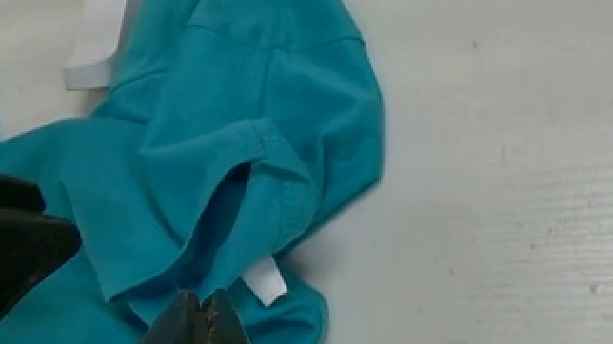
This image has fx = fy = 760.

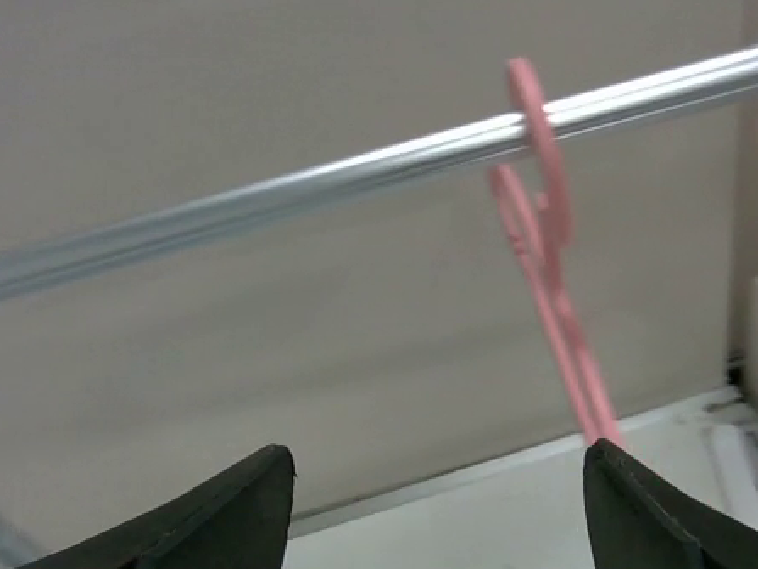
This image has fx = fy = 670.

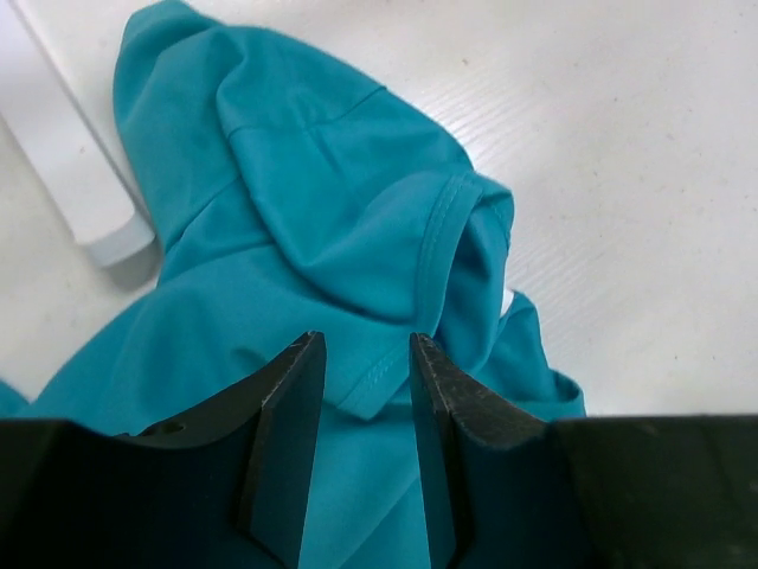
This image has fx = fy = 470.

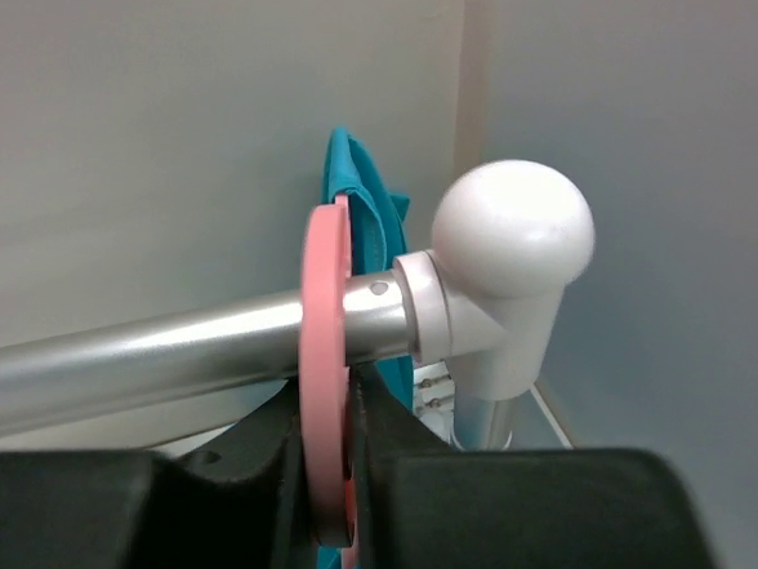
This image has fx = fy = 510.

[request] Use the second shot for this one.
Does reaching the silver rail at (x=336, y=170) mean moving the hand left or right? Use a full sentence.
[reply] Relative to my fingers, the silver rail at (x=336, y=170) is on my left.
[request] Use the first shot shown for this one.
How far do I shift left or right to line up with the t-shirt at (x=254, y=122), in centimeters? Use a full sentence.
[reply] Measured left/right from the fingertips, the t-shirt at (x=254, y=122) sits 1.6 centimeters to the right.
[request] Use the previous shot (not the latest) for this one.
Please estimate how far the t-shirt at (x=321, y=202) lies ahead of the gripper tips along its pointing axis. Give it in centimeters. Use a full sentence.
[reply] Only counting the approach direction, the t-shirt at (x=321, y=202) is forward of the fingertip plane by 8.5 centimeters.
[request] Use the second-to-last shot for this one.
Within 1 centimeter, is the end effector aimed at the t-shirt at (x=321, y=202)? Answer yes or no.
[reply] no
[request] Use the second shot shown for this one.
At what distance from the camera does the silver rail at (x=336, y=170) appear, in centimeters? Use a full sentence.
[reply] The image puts the silver rail at (x=336, y=170) at a depth of 27.1 centimeters.
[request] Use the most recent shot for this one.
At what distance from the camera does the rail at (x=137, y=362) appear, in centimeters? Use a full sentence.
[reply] The z-distance from the camera to the rail at (x=137, y=362) is 10.4 centimeters.
